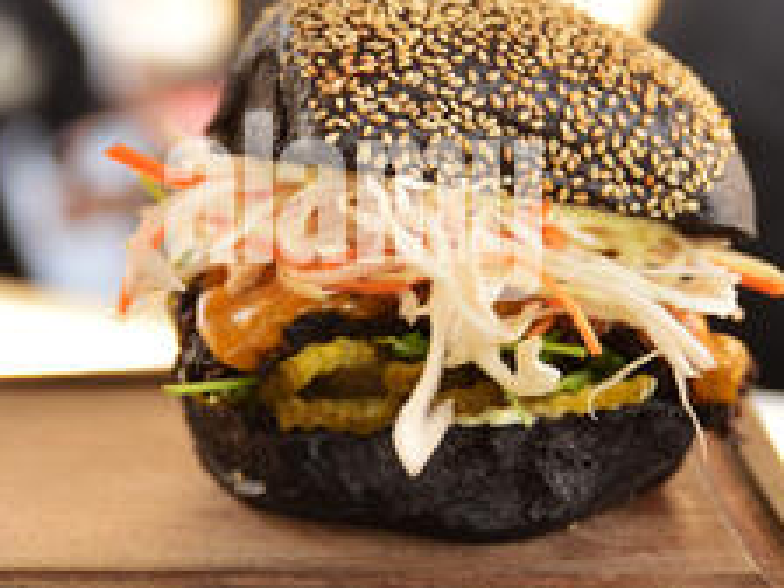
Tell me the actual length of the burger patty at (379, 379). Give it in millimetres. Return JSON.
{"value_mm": 105}
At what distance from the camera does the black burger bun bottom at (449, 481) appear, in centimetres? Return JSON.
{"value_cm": 41.4}
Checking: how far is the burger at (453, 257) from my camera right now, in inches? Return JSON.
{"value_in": 16.1}
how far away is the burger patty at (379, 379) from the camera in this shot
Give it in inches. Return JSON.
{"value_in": 16.5}
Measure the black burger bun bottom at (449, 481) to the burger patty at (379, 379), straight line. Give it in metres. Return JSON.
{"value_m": 0.024}
